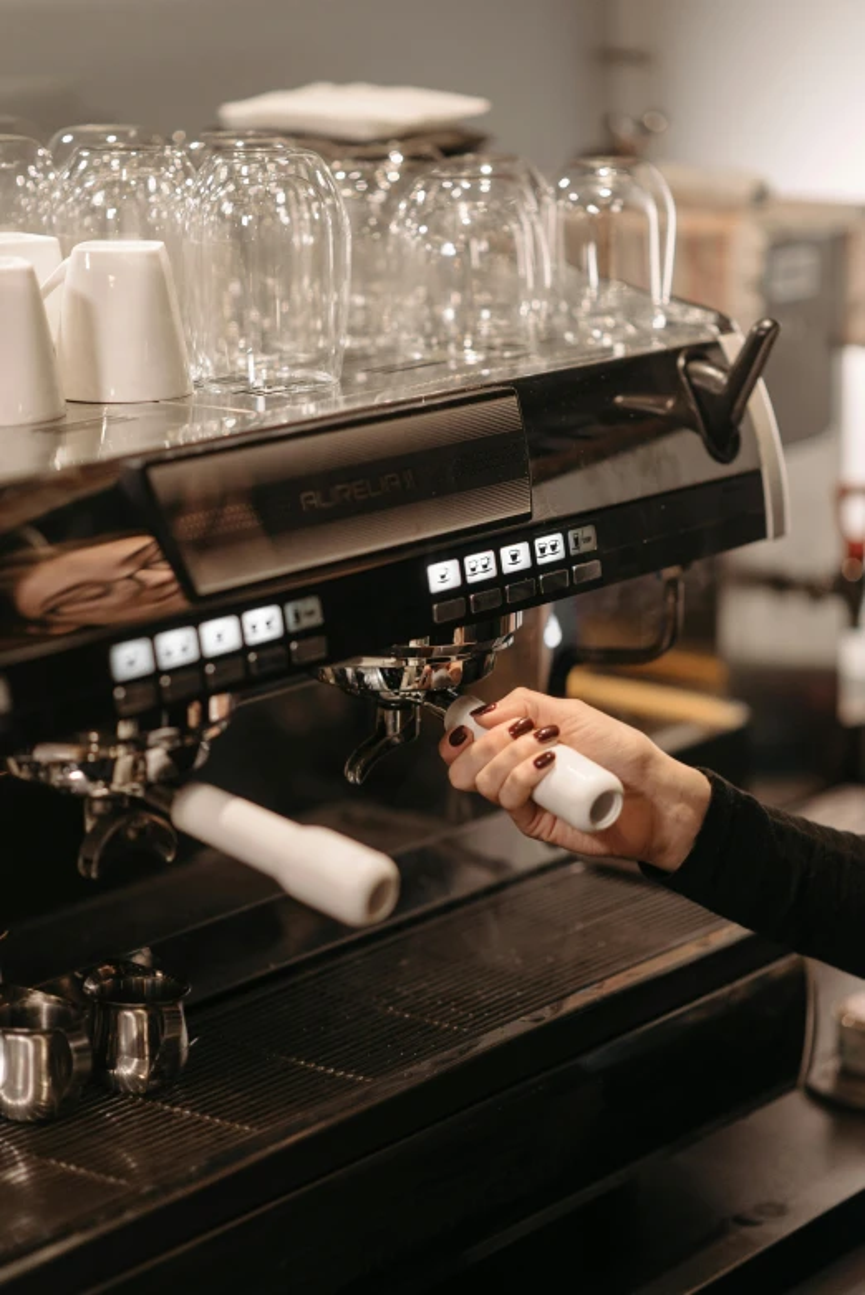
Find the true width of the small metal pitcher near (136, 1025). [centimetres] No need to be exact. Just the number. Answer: 7
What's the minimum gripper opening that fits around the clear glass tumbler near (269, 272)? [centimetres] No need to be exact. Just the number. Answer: 8
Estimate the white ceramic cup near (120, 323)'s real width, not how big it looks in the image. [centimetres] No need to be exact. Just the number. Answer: 8
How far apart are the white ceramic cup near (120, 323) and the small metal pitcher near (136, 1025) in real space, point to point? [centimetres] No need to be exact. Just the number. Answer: 36
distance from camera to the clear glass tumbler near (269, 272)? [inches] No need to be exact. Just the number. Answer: 56
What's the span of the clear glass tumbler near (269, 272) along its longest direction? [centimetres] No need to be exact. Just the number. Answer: 13
